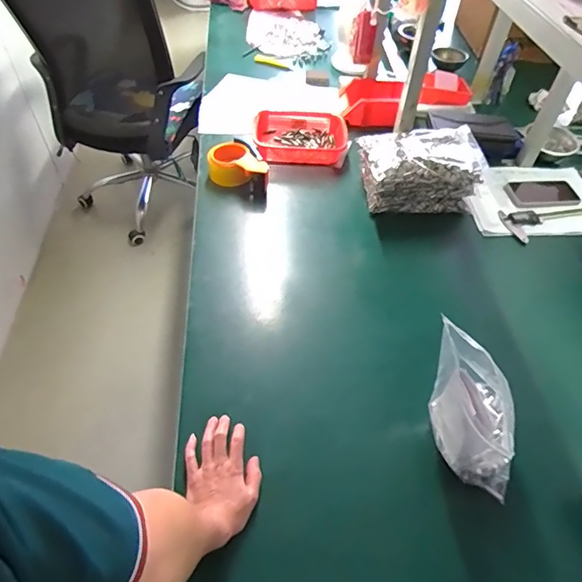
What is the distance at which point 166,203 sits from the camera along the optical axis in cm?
205.7

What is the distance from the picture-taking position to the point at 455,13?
5.553 ft

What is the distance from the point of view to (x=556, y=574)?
0.606m

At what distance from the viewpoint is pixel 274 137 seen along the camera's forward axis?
3.643 feet

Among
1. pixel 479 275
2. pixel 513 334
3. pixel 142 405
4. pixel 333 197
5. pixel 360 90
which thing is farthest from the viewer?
pixel 142 405

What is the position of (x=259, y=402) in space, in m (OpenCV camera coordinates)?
(-0.046, 0.161, 0.690)

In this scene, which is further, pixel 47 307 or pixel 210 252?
pixel 47 307

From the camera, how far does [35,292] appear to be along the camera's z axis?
1982 millimetres

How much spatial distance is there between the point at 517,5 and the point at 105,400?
184.7 centimetres

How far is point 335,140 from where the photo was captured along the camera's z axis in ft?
3.600

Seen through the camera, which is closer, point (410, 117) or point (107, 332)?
point (410, 117)

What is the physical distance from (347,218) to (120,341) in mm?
1336

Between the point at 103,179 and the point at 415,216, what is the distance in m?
1.567

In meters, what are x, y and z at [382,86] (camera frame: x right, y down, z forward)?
(0.249, -0.559, 1.194)

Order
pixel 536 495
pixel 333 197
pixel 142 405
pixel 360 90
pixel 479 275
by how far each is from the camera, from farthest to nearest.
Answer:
1. pixel 142 405
2. pixel 360 90
3. pixel 333 197
4. pixel 479 275
5. pixel 536 495

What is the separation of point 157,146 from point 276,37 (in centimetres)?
58.1

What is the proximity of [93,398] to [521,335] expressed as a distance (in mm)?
1651

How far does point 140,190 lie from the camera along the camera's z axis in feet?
6.824

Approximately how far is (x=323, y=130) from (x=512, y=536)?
89.6 cm

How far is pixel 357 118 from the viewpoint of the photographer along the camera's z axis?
1.148 m

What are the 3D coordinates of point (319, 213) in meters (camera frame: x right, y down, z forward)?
(0.062, -0.172, 0.987)

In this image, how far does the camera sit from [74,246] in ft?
6.369

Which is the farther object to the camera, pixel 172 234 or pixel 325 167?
pixel 172 234
